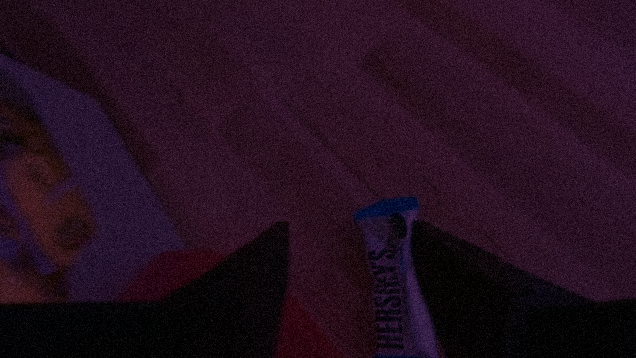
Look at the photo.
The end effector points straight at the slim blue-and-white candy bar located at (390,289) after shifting 2.2 cm to the right and 5.3 cm down.
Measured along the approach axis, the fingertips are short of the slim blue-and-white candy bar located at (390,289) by 3.5 cm.
